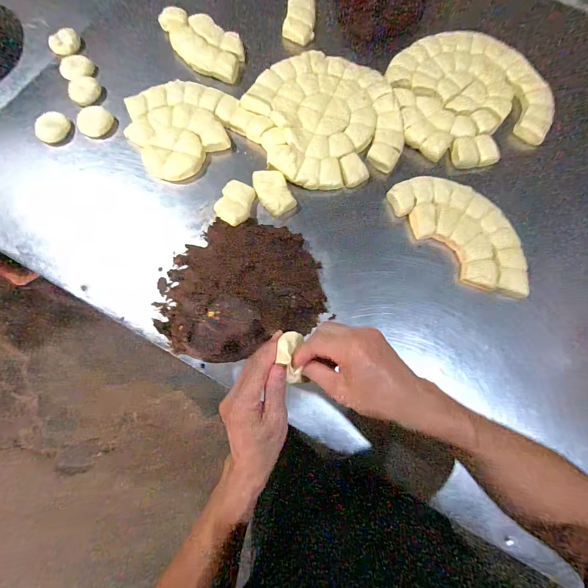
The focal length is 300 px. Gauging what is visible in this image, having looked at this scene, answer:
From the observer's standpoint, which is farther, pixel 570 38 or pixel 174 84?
pixel 570 38

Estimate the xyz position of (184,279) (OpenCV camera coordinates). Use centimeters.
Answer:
(-20.0, -2.7, 55.5)

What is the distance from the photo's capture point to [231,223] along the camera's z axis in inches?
22.33

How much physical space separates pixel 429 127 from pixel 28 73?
34.82 inches

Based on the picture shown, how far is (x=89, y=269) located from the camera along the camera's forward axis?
0.572m

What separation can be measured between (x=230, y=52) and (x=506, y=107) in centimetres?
62.0

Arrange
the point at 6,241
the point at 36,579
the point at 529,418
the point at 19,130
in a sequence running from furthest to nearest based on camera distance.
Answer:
the point at 36,579 → the point at 19,130 → the point at 6,241 → the point at 529,418

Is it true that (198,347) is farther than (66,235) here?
No

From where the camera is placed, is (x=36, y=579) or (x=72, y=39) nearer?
(x=72, y=39)

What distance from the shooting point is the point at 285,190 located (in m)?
0.587

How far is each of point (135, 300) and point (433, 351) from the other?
0.550 meters

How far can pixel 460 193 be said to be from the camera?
0.594 meters

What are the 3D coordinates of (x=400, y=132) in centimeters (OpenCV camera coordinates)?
(22.4, -34.0, 64.0)

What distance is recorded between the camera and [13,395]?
1.381 meters

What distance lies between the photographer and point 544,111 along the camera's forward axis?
0.654 metres

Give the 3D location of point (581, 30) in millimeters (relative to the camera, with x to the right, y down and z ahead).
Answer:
(1703, -1559, 1800)

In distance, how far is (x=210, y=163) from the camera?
62.7 cm

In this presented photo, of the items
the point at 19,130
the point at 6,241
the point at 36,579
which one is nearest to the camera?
the point at 6,241

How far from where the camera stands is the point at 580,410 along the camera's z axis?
46.3cm

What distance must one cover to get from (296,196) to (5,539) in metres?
2.396

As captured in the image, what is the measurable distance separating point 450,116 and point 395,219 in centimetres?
26.8

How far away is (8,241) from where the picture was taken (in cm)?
57.8

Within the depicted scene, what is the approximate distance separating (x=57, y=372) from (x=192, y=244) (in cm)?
122.6
